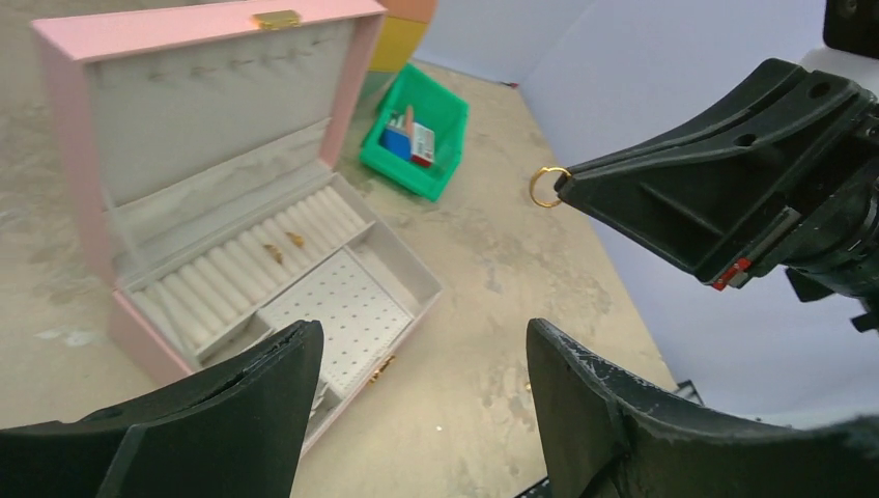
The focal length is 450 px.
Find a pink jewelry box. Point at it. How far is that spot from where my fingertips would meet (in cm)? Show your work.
Where the fingertips would meet: at (422, 328), depth ≈ 14.8 cm
Pink jewelry box: at (239, 244), depth ≈ 37.5 cm
Forward = object depth − fingertip depth = 37.5 − 14.8 = 22.7 cm
Right of the fingertips ≈ -16.7 cm
Down from the fingertips ≈ -3.3 cm
Total distance = √(forward² + right² + down²) = √(22.7² + (-16.7)² + (-3.3)²) = 28.4 cm
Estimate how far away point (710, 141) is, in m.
0.20
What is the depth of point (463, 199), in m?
0.70
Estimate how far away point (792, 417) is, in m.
0.69
